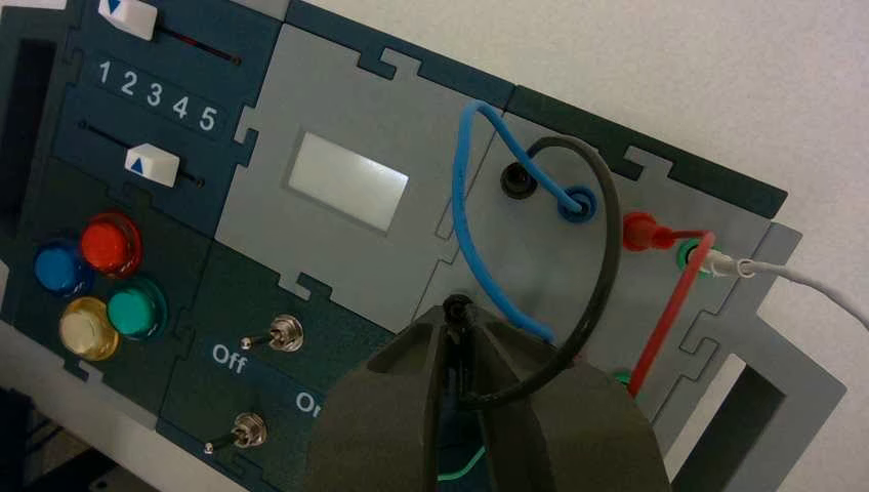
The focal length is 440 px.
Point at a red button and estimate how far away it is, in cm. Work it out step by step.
Position in the image: (110, 238)
Endpoints: (111, 212), (111, 276)
Size in the image = 276 - 212 = 64 px
Actual size ≈ 3.0 cm
Depth = focal length * actual size / size in the image = 440 * 3.0 / 64 = 20.6 cm
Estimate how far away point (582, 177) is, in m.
0.157
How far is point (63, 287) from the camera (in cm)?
21.3
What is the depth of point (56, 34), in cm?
20.3
